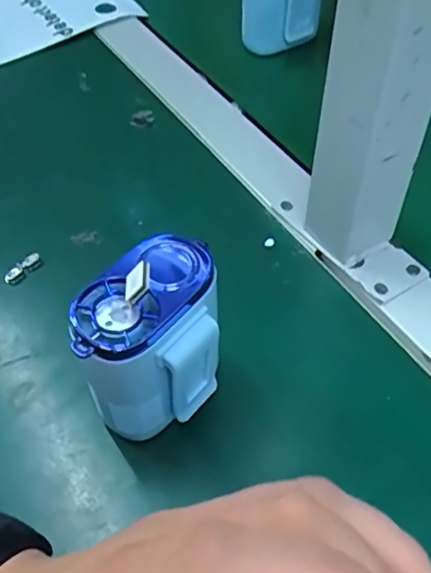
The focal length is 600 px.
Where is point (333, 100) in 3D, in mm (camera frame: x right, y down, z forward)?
(56, -89, 293)

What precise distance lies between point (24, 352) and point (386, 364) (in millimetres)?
193

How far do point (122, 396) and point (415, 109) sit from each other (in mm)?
190

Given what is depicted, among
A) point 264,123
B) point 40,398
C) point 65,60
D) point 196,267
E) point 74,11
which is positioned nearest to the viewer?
point 196,267

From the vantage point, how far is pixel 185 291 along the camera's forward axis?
0.24m

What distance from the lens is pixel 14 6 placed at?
61.4 centimetres

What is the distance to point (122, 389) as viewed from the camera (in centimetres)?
24.3

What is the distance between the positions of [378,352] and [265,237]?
0.10m

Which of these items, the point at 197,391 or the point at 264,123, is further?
the point at 264,123

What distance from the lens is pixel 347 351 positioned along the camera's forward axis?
314 millimetres

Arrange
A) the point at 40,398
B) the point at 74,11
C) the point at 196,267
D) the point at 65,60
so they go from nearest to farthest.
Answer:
the point at 196,267
the point at 40,398
the point at 65,60
the point at 74,11

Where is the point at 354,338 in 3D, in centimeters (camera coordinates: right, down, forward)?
(7.4, 2.8, 32.0)

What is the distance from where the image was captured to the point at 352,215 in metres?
0.33

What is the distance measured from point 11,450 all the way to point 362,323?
194 mm

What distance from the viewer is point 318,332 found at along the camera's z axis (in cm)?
32.2

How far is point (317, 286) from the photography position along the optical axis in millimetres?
345

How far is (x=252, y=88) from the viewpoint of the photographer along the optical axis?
1.758 ft

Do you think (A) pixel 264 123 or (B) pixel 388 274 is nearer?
(B) pixel 388 274

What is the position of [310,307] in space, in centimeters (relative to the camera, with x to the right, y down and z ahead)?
(5.3, 1.2, 33.4)

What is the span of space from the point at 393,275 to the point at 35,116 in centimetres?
27.9

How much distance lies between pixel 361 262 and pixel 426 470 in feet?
0.41

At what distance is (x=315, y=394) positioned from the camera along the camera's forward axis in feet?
0.97

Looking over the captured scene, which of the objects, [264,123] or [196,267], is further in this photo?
[264,123]
